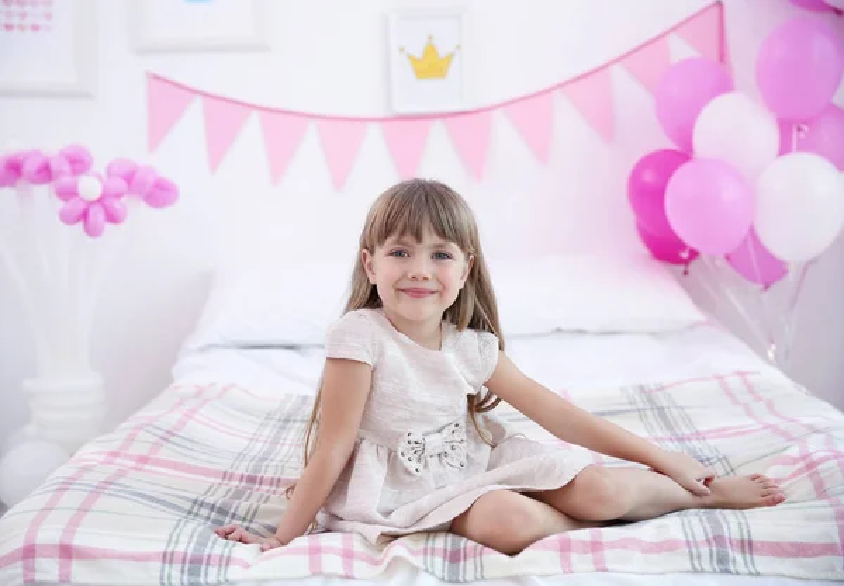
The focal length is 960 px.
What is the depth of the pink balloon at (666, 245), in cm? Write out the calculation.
Endpoints: (636, 228), (698, 255)
Real size ≈ 19.3 cm
Apparent size = √((698 - 636)² + (255 - 228)²) = 68 px
Distance = focal length × real size / apparent size = 960 × 19.3 / 68 = 272.5 cm
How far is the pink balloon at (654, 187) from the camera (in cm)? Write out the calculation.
Endpoints: (671, 148), (654, 234)
Real size ≈ 23.9 cm
Apparent size = √((671 - 654)² + (234 - 148)²) = 88 px
Distance = focal length × real size / apparent size = 960 × 23.9 / 88 = 260.7 cm
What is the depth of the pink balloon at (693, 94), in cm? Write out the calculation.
Endpoints: (716, 61), (667, 135)
Real size ≈ 23.9 cm
Apparent size = √((716 - 667)² + (135 - 61)²) = 89 px
Distance = focal length × real size / apparent size = 960 × 23.9 / 89 = 257.8 cm
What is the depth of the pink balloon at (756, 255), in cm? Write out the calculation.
Endpoints: (743, 241), (779, 280)
Real size ≈ 14.5 cm
Apparent size = √((779 - 743)² + (280 - 241)²) = 53 px
Distance = focal length × real size / apparent size = 960 × 14.5 / 53 = 262.6 cm
